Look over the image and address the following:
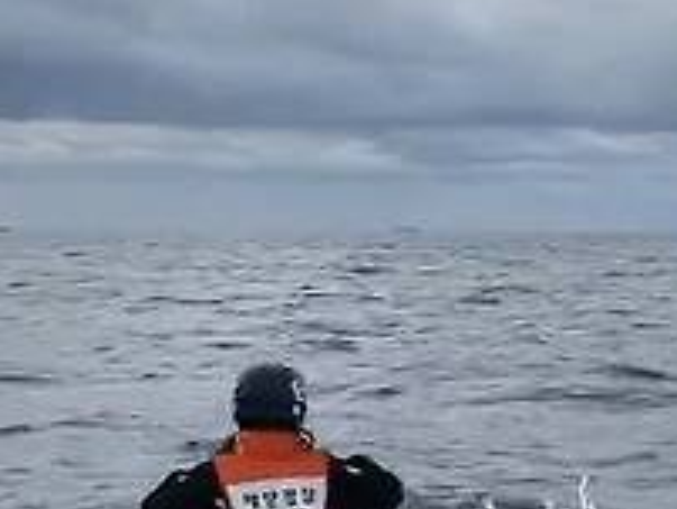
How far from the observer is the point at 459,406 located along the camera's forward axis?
49.8 meters

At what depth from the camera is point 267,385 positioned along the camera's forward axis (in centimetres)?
669

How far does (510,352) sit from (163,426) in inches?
959

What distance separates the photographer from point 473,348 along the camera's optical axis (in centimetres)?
7278

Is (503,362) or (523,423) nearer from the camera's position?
(523,423)

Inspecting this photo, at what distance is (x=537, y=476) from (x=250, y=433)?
29231 mm

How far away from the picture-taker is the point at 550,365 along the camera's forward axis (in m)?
62.8

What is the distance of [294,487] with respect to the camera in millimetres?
6546

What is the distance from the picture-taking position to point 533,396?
5159cm

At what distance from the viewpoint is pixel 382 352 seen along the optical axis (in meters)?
72.0

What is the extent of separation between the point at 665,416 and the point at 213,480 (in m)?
40.3

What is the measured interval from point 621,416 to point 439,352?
25893mm

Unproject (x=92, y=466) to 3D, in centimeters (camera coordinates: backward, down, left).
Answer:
(-4107, 547, 620)

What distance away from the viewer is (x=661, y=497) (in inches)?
1261

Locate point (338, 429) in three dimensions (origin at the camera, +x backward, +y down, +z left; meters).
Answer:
(-44.74, 5.03, -0.03)

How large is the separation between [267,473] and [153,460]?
35933mm

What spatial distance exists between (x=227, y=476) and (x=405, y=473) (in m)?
29.6

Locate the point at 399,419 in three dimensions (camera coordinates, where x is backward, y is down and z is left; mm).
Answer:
(-46663, 4970, -1833)

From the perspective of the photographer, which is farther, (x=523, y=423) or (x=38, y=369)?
(x=38, y=369)

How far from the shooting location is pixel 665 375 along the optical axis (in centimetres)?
5688
